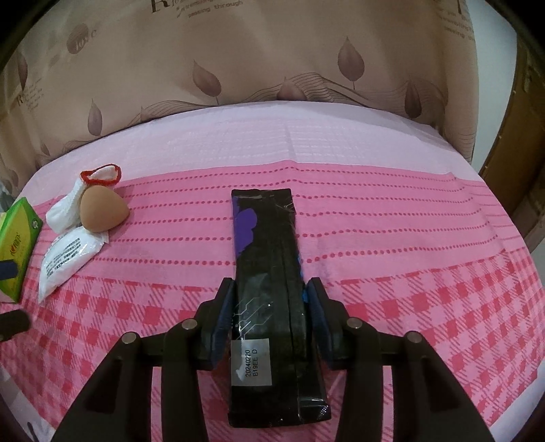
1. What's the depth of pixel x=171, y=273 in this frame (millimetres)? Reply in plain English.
The camera is separated from pixel x=171, y=273 by 133 millimetres.
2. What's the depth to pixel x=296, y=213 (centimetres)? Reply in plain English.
In this image, the depth of pixel x=296, y=213 is roughly 16.4 centimetres.
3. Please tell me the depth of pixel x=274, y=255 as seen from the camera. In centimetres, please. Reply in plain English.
From where the picture was taken, pixel x=274, y=255 is about 12.4 centimetres away.
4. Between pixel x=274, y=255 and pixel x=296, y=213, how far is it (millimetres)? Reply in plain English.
The distance of pixel x=296, y=213 from pixel x=274, y=255 is about 52 millimetres.
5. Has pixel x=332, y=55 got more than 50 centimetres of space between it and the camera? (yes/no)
No.
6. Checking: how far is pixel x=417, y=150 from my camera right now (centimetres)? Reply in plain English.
Looking through the camera, pixel x=417, y=150 is about 24.3 centimetres away.
